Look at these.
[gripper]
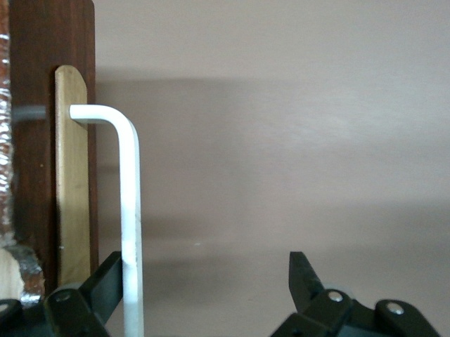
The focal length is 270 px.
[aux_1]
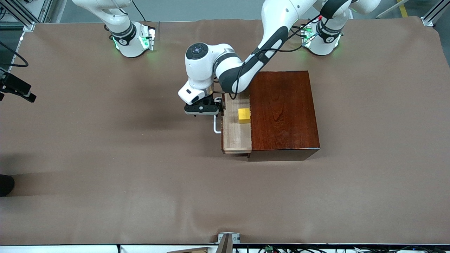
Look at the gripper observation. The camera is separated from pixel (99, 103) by 29 centimeters.
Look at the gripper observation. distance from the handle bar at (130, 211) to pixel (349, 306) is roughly 11 centimeters
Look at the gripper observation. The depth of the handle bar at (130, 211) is 14 centimeters.
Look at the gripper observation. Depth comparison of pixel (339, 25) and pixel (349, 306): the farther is pixel (339, 25).
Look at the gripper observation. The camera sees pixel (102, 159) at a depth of 28 centimeters.
